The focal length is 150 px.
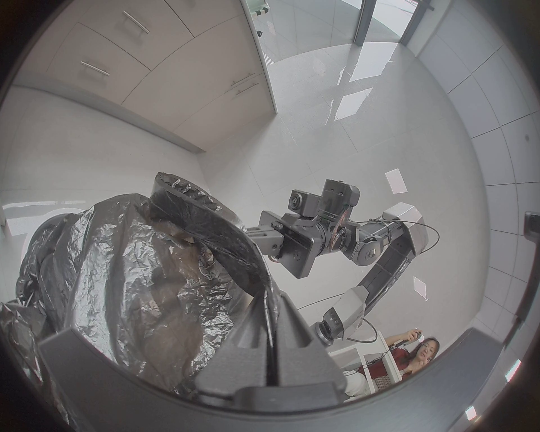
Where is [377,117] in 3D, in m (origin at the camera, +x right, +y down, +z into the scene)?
(0.878, -0.805, 0.871)

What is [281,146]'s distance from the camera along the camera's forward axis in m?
1.039

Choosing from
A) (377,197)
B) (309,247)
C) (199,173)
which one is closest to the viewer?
(309,247)

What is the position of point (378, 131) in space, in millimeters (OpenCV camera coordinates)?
(863, -674, 883)

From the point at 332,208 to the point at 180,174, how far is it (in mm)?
1005

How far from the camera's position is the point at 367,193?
948mm

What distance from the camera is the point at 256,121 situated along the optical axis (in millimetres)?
1042

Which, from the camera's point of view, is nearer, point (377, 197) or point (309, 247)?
point (309, 247)

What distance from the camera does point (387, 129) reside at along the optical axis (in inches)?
33.96

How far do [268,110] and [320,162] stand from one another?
0.565m

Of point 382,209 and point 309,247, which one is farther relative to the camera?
point 382,209

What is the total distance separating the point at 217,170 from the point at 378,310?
1.984 metres

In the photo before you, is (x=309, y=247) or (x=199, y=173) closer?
(x=309, y=247)

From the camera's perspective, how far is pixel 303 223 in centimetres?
17.8

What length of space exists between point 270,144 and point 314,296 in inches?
49.80

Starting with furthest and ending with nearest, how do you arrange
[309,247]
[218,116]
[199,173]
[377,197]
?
[199,173] → [377,197] → [218,116] → [309,247]

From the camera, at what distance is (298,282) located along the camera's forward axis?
108.4cm

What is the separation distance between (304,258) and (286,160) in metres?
1.013

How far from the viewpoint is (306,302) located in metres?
1.090

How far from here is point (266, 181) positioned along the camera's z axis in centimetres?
108.0

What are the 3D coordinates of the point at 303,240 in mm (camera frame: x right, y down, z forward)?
(35, 25, 146)

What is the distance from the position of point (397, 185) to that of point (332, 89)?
949mm

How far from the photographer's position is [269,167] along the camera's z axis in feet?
3.507
